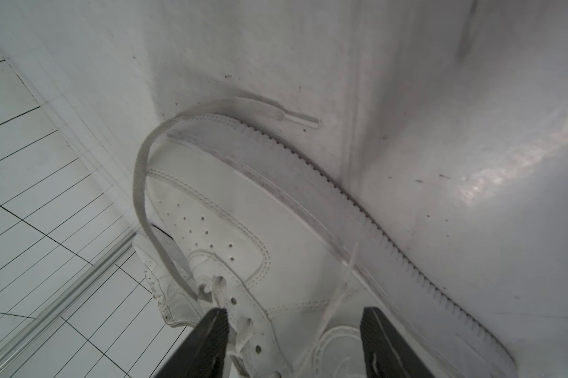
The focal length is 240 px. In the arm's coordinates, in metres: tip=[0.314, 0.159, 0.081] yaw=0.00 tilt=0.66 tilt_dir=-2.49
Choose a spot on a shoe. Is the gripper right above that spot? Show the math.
Shoe: pixel (266, 230)
Spot straight below the gripper: (339, 236)
Offset right in the image ≈ -0.033 m
Offset up in the image ≈ 0.000 m
Image right, in the arm's axes = (cos(yaw), sin(yaw)) = (cos(0.00), sin(0.00)) = (1.000, 0.000)
Image up, in the arm's axes = (-sin(yaw), cos(yaw)) = (0.000, 1.000)
Move = offset right × image right + offset up × image up = -0.033 × (1.000, 0.000) + 0.000 × (0.000, 1.000) = (-0.033, 0.000) m
Goal = tip + move = (0.314, 0.159) + (-0.033, 0.000) = (0.281, 0.159) m
Length of the move = √((-0.033)² + 0.000²) = 0.033 m
Lined up (within 0.02 m)? 0.033 ≥ 0.02, so no
